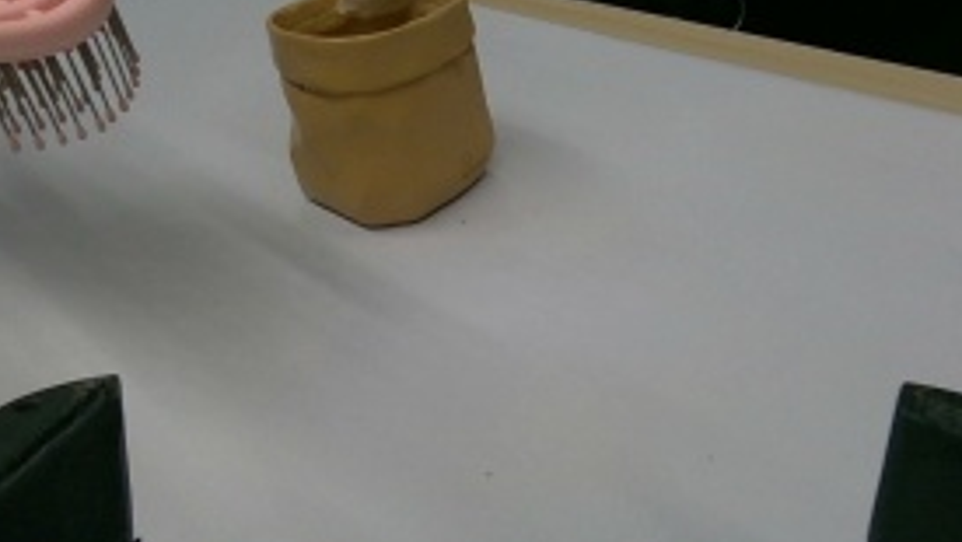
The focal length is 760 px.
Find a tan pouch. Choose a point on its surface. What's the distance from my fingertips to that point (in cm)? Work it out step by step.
Where the fingertips would meet: at (482, 386), depth ≈ 11.2 cm
Tan pouch: at (383, 89), depth ≈ 26.7 cm
Forward = object depth - fingertip depth = 26.7 - 11.2 = 15.5 cm
Right of the fingertips ≈ -2.3 cm
Down from the fingertips ≈ -9.5 cm
Straight-line distance = √(forward² + right² + down²) = √(15.5² + (-2.3)² + (-9.5)²) = 18.3 cm
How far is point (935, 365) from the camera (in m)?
0.23
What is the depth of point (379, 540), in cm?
19.8
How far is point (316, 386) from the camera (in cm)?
24.3
